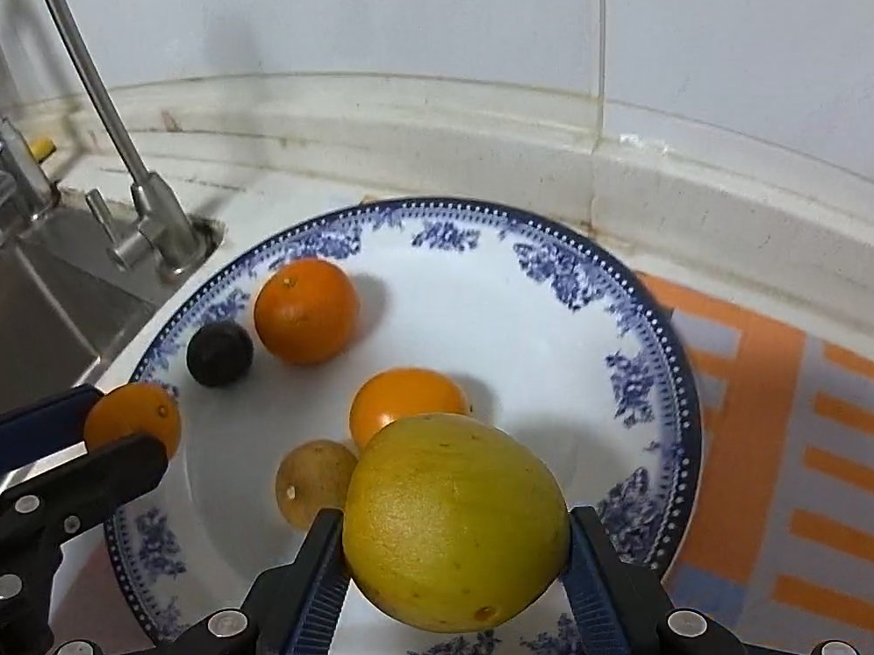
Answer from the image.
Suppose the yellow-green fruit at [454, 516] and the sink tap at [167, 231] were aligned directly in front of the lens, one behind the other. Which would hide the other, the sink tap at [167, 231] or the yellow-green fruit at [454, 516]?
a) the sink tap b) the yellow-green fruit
b
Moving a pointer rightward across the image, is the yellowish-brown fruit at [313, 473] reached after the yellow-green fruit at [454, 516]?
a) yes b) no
b
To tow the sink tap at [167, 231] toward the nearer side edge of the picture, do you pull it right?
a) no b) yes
a
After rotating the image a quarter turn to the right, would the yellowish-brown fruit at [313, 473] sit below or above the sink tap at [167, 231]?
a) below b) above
a
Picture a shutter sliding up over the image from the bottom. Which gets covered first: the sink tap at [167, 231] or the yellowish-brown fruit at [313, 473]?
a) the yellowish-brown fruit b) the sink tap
a
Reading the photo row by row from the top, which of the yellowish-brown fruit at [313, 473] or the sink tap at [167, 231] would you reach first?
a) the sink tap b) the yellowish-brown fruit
a
